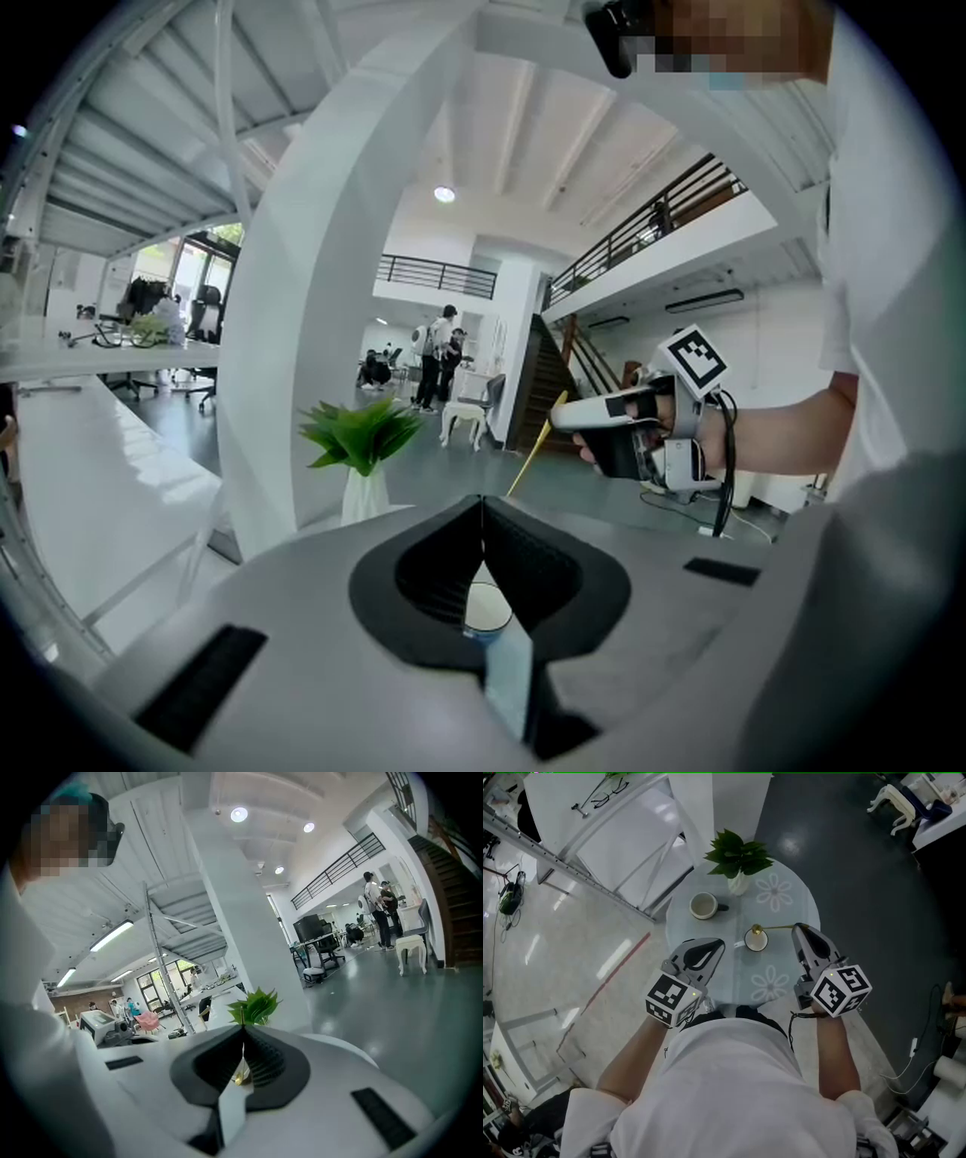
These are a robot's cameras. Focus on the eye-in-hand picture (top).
Prompt: Can you tell if the surface at column 505, row 469 is closer to the camera than the surface at column 587, row 305?
Response: Yes

Prompt: Based on this photo, what's the distance between the surface at column 648, row 376 and the surface at column 691, row 395?
Response: About 54 millimetres, straight-line.

Prompt: how far away is the surface at column 671, row 472 from the camera in this shot
Response: Somewhere near 169 millimetres.

Prompt: Depth comparison between the surface at column 634, row 239 and the surface at column 670, row 399: which is farther?
Response: The surface at column 634, row 239.

Prompt: Which is the far one, the surface at column 691, row 395 or the surface at column 648, row 376?
Response: That would be the surface at column 648, row 376.

Prompt: distance from the surface at column 587, row 305 to the surface at column 670, row 399?
Response: I'd say 4120 millimetres.

